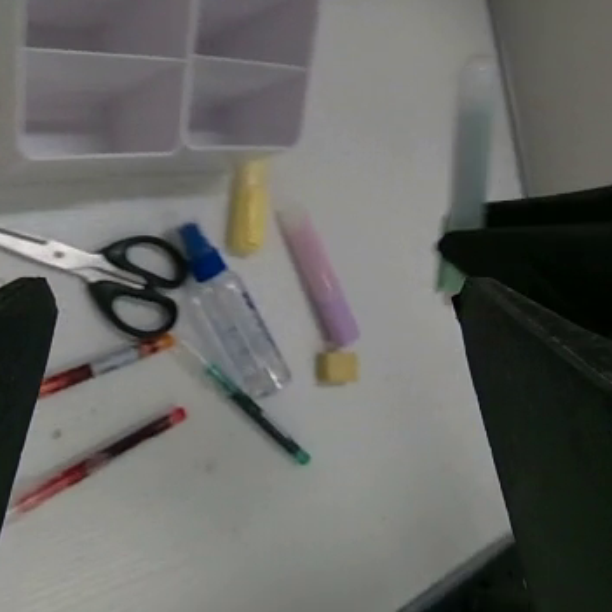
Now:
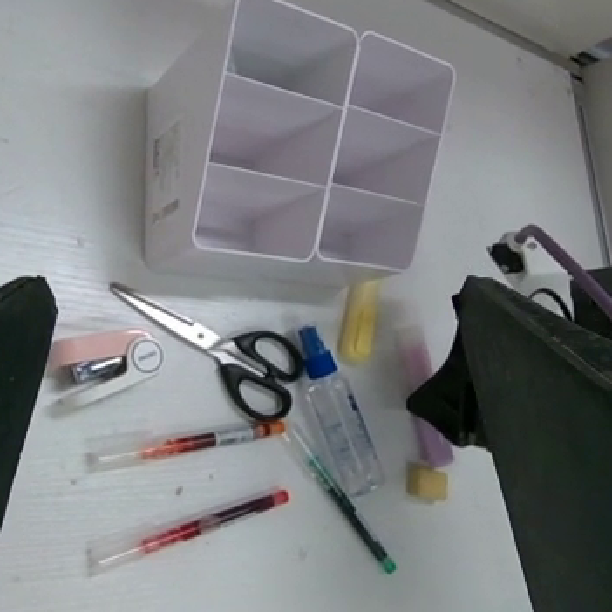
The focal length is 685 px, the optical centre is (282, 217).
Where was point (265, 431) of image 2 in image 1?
[151, 348]
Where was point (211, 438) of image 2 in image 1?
[87, 370]
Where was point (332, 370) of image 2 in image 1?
[221, 269]
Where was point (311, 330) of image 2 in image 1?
[192, 227]
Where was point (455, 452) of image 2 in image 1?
[361, 326]
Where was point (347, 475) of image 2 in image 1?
[249, 377]
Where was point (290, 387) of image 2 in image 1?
[174, 295]
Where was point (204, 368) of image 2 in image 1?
[69, 291]
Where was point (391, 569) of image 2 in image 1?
[305, 460]
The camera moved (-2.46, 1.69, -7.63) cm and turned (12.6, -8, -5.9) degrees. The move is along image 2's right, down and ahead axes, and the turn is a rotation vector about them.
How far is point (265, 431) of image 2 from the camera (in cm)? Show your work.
Match in image 1: (151, 348)
Lens distortion: small
Corrected for the turn = (151, 348) rotated by (-12.6, 8, 5.9) degrees = (222, 499)
Shift in y = 499 − 431 = 68 px
Pixels from centre = 499 − 217 = 282 px
Depth = (focal length × move down − pixels from centre × move ahead) / shift = (685 × 1.69 − 282 × (-7.63)) / 68 = (1157.65 − (-2151.66)) / 68 = 3309.31 / 68 = 48.7 cm
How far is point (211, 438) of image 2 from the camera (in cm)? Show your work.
Match in image 1: (87, 370)
Lens distortion: small
Corrected for the turn = (87, 370) rotated by (-12.6, 8, 5.9) degrees = (154, 514)
Shift in y = 514 − 438 = 76 px
Pixels from centre = 514 − 217 = 297 px
Depth = (focal length × move down − pixels from centre × move ahead) / shift = (685 × 1.69 − 297 × (-7.63)) / 76 = (1157.65 − (-2266.11)) / 76 = 3423.76 / 76 = 45.0 cm
